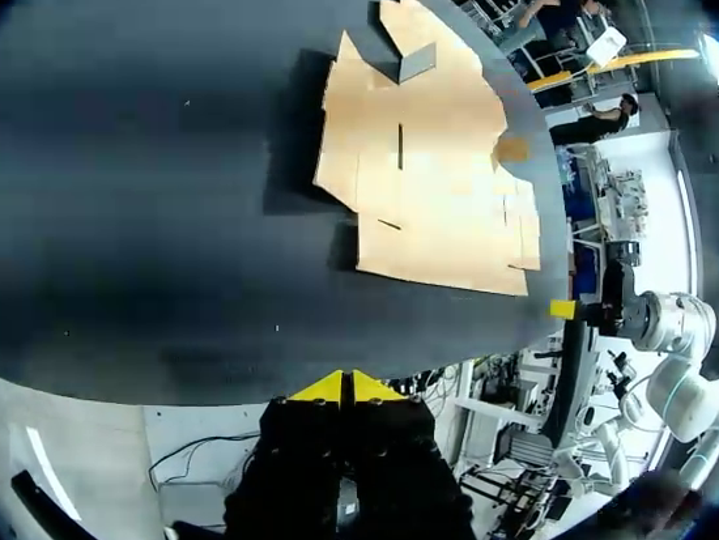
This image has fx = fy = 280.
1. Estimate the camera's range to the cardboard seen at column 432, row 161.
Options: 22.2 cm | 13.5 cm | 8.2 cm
22.2 cm
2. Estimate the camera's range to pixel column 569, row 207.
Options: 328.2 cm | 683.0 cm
328.2 cm
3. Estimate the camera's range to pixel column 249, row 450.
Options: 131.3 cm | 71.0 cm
71.0 cm
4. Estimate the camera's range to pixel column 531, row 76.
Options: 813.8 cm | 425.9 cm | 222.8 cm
222.8 cm
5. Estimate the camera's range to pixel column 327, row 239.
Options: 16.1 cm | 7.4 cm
16.1 cm
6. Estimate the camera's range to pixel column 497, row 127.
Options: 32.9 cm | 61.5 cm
32.9 cm
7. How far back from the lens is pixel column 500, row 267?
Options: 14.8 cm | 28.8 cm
28.8 cm
